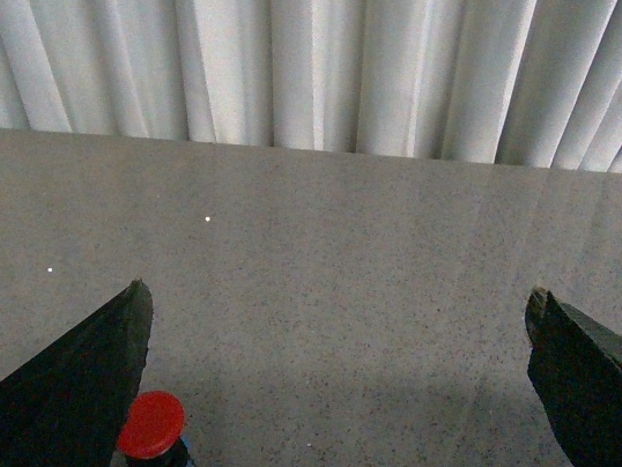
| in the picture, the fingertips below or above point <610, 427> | Above. |
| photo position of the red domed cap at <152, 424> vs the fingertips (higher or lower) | Lower. |
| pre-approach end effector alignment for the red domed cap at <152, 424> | Left: 3.1 inches, down: 5.6 inches. |
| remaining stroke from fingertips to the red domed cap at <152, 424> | 2.6 inches. |
